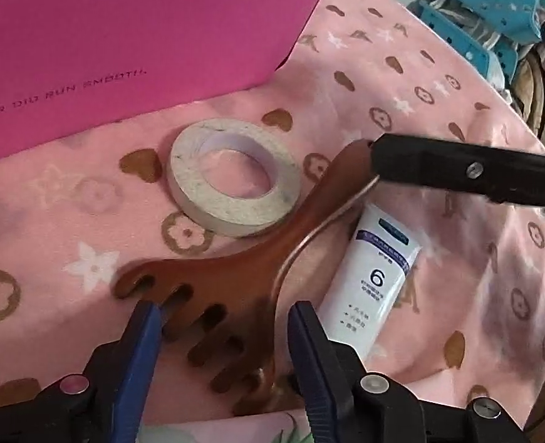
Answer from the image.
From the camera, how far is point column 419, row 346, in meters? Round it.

Roughly 0.16 meters from the viewpoint.

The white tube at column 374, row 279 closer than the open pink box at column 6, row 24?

no

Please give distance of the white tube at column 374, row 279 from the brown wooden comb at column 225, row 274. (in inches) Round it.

Looks like 2 inches.

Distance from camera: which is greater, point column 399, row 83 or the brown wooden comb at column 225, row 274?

The farther one is point column 399, row 83.

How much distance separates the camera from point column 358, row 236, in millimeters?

The camera is 166 millimeters from point column 358, row 236.

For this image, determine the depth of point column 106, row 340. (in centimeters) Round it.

Around 12 centimeters.

